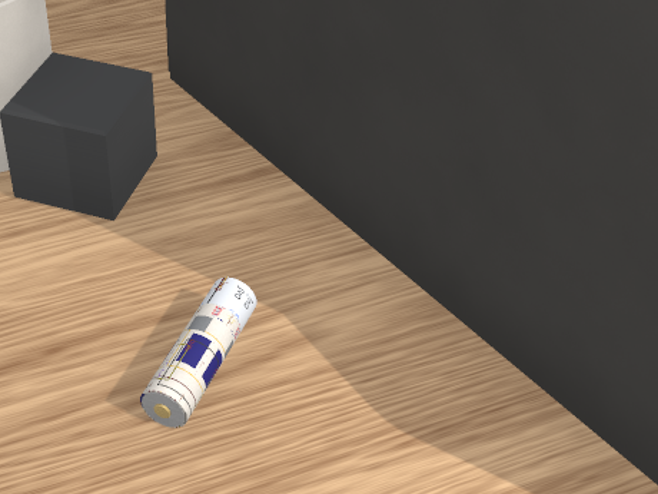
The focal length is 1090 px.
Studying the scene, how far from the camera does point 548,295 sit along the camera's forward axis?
17.12 inches

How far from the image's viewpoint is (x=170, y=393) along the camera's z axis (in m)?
0.42

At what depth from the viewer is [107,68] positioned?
1.724 ft

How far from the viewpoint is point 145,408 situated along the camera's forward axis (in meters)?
0.43

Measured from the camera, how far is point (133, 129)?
1.705 feet

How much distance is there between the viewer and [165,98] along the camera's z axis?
602 millimetres

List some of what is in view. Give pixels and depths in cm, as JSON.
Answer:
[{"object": "cube", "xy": [80, 135], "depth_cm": 49.1}, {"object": "battery", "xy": [198, 352], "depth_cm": 43.8}]

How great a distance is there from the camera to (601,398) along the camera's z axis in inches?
17.14
